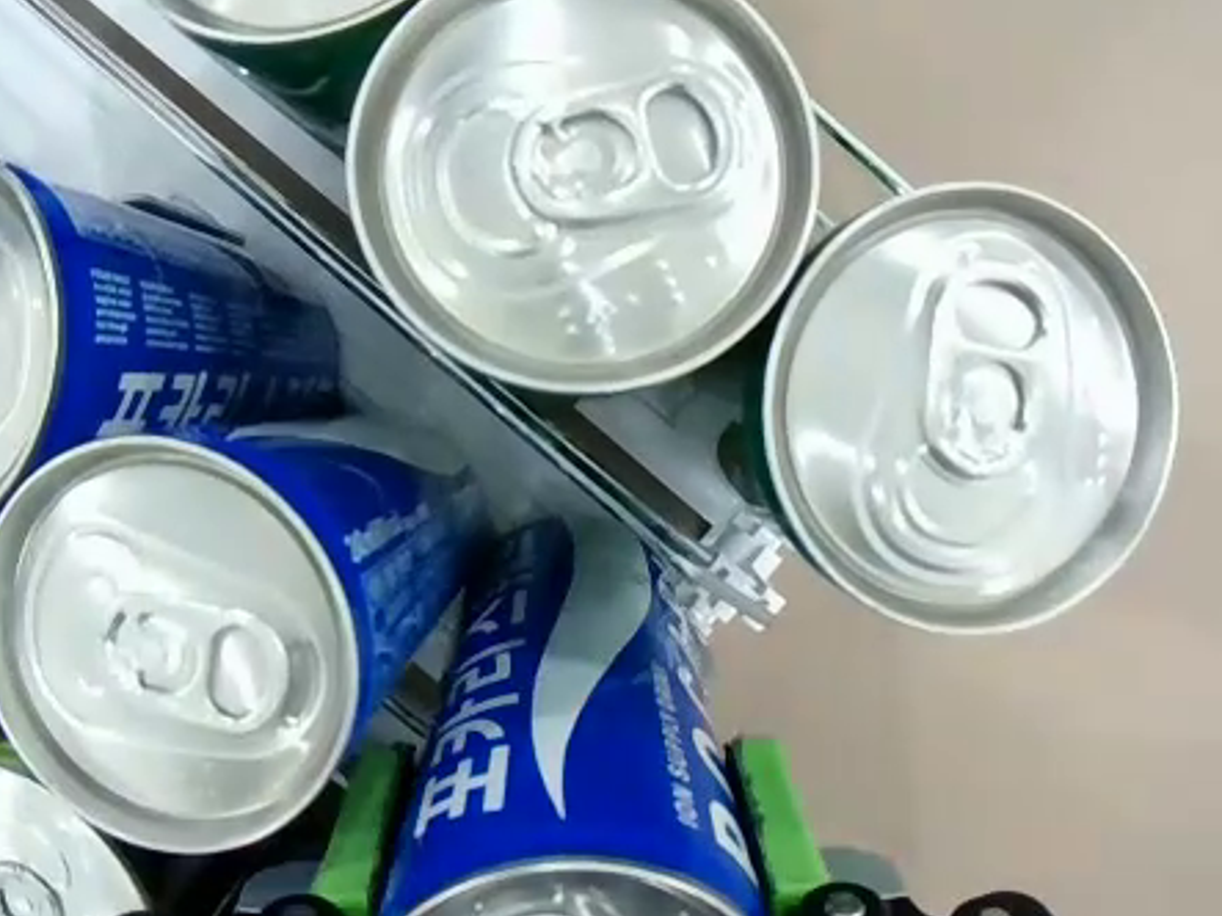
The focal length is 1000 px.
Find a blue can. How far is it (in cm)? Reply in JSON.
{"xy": [564, 845], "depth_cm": 10.0}
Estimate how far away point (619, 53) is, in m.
0.104
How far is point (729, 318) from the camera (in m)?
0.107
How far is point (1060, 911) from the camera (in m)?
0.264
